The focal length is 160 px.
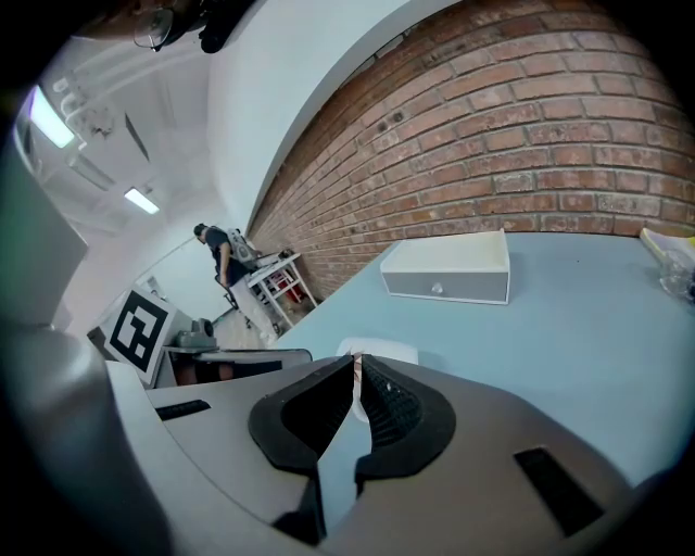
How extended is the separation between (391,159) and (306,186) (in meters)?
0.611

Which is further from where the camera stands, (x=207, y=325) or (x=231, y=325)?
(x=231, y=325)

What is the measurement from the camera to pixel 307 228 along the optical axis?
1208 mm

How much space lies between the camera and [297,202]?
110.6 cm

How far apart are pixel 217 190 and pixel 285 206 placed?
3.349 metres

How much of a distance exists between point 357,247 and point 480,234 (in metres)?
0.678

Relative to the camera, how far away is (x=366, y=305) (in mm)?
388

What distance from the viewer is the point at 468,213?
432 mm

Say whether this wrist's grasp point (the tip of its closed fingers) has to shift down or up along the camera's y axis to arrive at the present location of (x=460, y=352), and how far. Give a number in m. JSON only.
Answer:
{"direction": "down", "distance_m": 0.052}

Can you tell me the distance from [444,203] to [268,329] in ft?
6.232

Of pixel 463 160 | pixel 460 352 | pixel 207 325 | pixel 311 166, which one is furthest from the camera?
pixel 311 166

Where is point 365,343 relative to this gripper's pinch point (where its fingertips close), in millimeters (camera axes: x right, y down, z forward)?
(21, 29, 86)

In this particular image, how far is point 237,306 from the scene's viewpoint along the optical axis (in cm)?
232.2

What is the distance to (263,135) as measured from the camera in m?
0.694

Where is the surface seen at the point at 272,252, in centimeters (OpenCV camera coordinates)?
(-134.9, -40.3, 251.7)

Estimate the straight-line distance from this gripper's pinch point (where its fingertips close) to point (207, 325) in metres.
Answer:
0.159

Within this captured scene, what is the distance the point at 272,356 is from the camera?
0.130 metres

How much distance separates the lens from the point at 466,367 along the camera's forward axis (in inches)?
6.78

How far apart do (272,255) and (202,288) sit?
313.2cm

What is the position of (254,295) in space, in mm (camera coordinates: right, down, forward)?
(-1015, 193, 1520)

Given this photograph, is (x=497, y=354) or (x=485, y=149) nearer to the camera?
(x=497, y=354)

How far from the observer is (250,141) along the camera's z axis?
828mm

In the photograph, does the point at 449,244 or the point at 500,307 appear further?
the point at 449,244

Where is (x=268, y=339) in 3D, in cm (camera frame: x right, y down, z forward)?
(-101.4, 74.1, 175.4)

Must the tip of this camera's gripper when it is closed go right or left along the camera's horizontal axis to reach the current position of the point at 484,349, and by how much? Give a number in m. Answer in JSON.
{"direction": "right", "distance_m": 0.184}

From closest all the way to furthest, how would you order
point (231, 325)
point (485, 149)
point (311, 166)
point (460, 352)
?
point (460, 352) → point (485, 149) → point (311, 166) → point (231, 325)

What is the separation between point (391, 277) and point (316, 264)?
47.39 inches
